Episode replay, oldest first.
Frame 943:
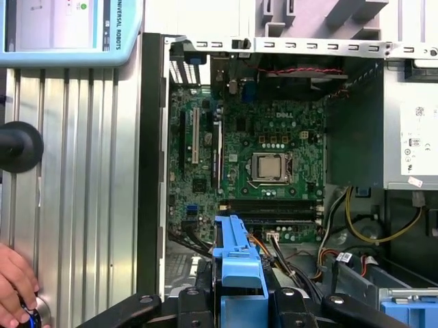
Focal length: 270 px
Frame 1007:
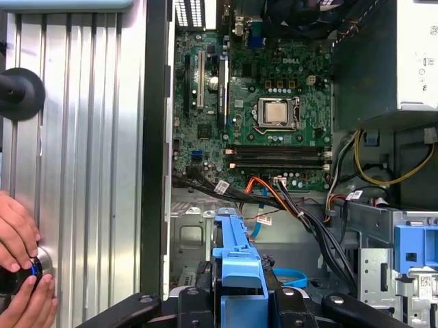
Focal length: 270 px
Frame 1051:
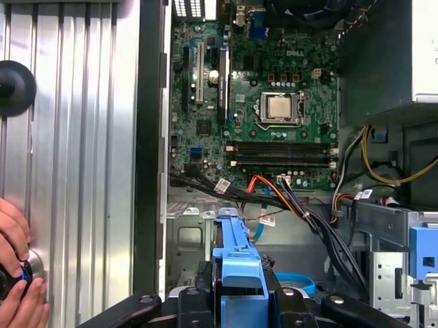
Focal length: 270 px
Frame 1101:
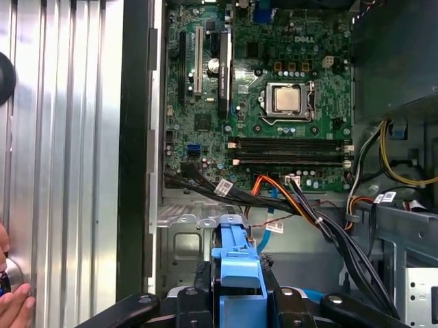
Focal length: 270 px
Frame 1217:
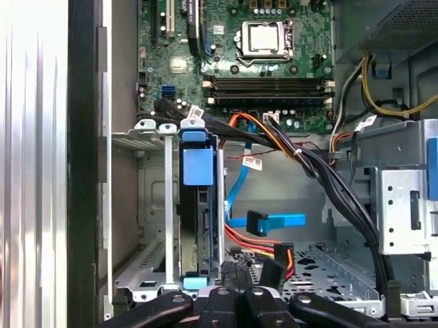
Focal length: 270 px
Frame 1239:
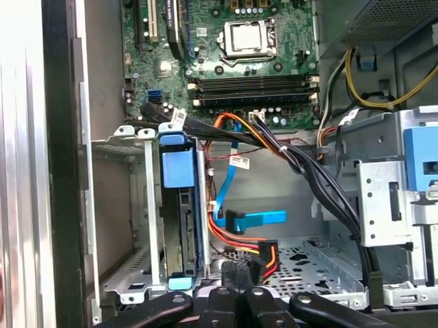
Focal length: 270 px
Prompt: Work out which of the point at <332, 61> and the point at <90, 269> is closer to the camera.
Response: the point at <90, 269>

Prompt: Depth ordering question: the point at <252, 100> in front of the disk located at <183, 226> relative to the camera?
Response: no

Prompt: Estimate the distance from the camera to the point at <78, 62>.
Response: around 189 mm

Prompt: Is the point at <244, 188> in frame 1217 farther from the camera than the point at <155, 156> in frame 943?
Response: yes

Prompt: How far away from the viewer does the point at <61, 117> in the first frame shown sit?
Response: around 440 mm

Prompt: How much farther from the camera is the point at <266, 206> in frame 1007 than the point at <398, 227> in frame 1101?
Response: 114 mm

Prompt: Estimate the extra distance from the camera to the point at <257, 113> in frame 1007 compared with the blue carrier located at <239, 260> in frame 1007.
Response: around 283 mm

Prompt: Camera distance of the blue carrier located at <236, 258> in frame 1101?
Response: around 131 mm

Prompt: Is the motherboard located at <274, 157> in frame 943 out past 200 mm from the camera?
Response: yes

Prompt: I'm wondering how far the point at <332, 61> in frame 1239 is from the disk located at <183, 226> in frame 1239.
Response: around 297 mm

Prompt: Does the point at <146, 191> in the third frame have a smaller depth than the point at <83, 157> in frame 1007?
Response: yes

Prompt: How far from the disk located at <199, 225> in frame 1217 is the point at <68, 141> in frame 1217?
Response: around 107 mm

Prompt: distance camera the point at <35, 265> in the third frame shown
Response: around 399 mm

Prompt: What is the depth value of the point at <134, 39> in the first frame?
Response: around 406 mm

